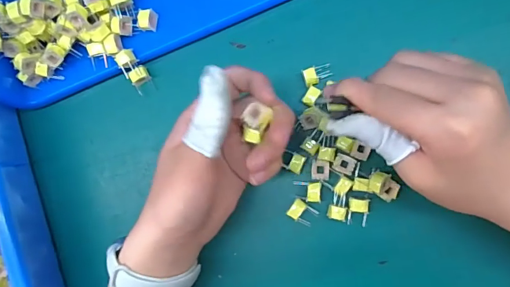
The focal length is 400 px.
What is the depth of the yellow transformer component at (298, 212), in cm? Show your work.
Edges: (287, 210), (310, 225)
Real size ≈ 2.3 cm
Size in the image = √((310 − 287)² + (225 − 210)²) = 27 px
Distance = focal length × real size ÷ size in the image = 400 × 2.3 ÷ 27 = 34.1 cm
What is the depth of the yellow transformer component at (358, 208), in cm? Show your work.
Edges: (367, 199), (363, 227)
Real size ≈ 2.3 cm
Size in the image = √((367 − 363)² + (227 − 199)²) = 28 px
Distance = focal length × real size ÷ size in the image = 400 × 2.3 ÷ 28 = 32.9 cm
